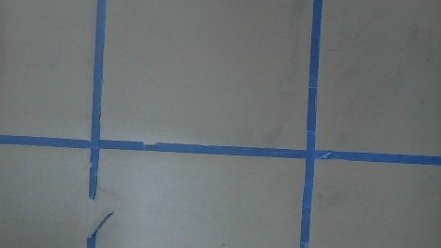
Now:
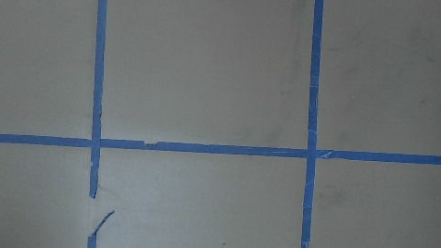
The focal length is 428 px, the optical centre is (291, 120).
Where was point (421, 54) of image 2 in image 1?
[419, 54]
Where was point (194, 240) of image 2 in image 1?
[193, 240]
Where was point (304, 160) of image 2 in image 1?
[303, 161]
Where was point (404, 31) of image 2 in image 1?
[403, 31]
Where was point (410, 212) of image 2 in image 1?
[409, 212]
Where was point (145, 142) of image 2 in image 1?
[145, 143]
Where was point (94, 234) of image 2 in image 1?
[93, 235]
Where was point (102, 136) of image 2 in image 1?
[101, 137]
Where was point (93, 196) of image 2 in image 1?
[92, 197]
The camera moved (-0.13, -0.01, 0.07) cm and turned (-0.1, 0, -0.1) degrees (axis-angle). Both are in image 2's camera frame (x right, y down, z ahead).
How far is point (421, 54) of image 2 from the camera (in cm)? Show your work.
Match in image 1: (419, 54)
Lens distortion: small
Without the rotation = (419, 54) rotated by (0.1, 0, 0.1) degrees = (419, 53)
Parallax in x = 419 - 421 = -2 px, too small to triangulate
Estimated depth ~ 48.8 cm
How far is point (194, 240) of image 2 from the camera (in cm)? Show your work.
Match in image 1: (193, 240)
Lens distortion: small
Without the rotation = (193, 240) rotated by (0.1, 0, 0.1) degrees = (193, 239)
Parallax in x = 193 - 194 = -1 px, too small to triangulate
Estimated depth ~ 49.5 cm
